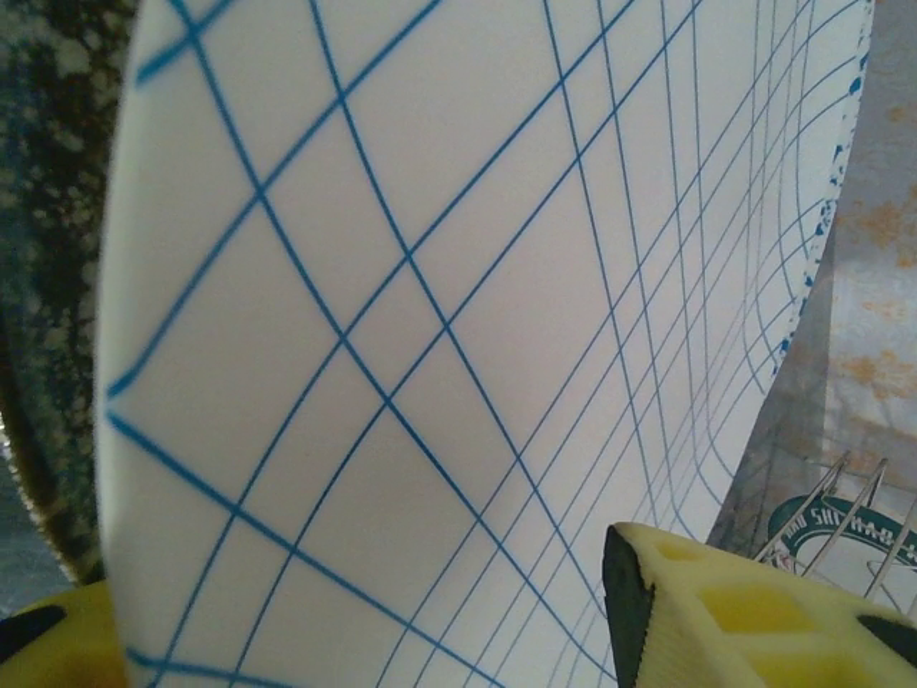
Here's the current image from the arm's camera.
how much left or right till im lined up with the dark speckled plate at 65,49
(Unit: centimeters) For the dark speckled plate at 65,49: 4.4 centimeters to the left.
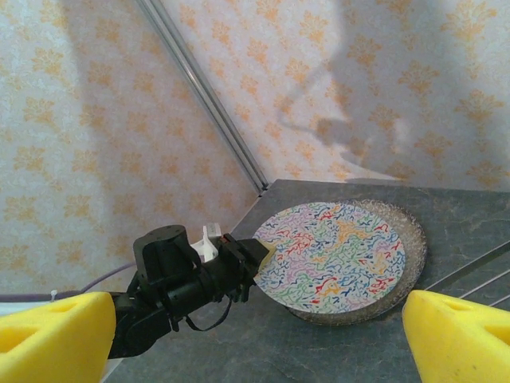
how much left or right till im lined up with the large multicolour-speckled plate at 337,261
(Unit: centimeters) For the large multicolour-speckled plate at 337,261: 12.6 centimeters to the right.
